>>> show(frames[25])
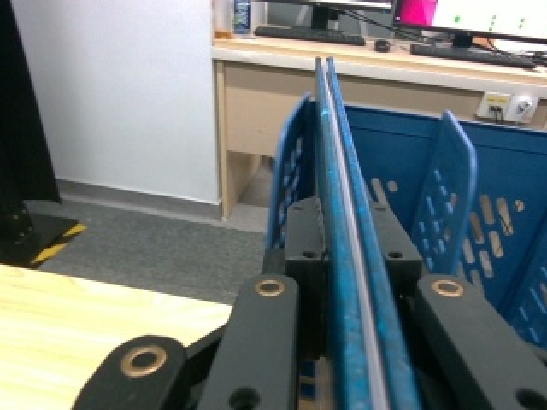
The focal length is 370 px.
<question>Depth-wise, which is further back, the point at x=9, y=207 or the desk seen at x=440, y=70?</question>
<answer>point at x=9, y=207</answer>
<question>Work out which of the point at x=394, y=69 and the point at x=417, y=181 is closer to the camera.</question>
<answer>point at x=417, y=181</answer>
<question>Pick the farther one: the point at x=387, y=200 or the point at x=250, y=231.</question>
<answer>point at x=250, y=231</answer>
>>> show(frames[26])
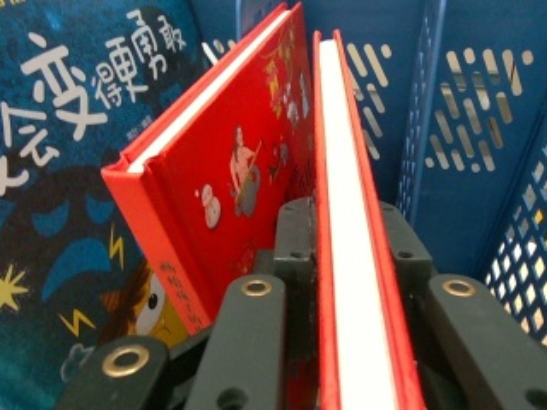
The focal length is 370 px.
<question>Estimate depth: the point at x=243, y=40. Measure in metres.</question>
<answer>0.16</answer>
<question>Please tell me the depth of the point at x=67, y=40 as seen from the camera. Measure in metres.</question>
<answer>0.16</answer>
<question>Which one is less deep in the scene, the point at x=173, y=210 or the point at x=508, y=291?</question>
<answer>point at x=173, y=210</answer>
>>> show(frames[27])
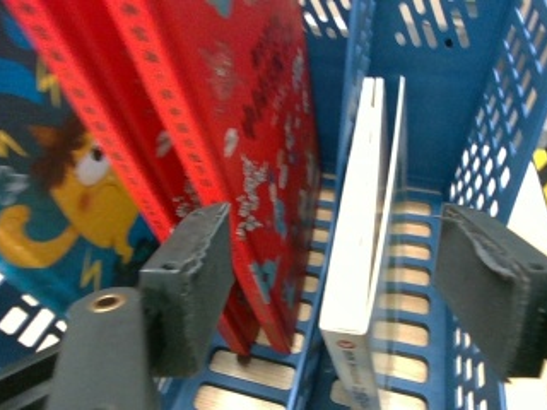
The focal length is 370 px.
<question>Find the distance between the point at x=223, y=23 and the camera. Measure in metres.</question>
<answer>0.13</answer>
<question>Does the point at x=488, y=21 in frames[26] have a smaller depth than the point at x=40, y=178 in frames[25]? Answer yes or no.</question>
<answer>yes</answer>
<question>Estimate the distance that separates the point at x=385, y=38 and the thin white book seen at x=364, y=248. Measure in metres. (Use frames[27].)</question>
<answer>0.18</answer>
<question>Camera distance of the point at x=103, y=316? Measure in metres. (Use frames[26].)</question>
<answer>0.17</answer>
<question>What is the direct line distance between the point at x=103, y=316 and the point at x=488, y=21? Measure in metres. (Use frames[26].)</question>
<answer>0.25</answer>
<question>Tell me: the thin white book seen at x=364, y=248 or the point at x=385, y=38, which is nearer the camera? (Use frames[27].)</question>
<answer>thin white book seen at x=364, y=248</answer>
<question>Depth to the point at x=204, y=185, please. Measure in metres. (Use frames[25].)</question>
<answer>1.60</answer>
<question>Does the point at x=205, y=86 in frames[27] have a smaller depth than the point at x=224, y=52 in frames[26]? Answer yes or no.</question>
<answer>yes</answer>
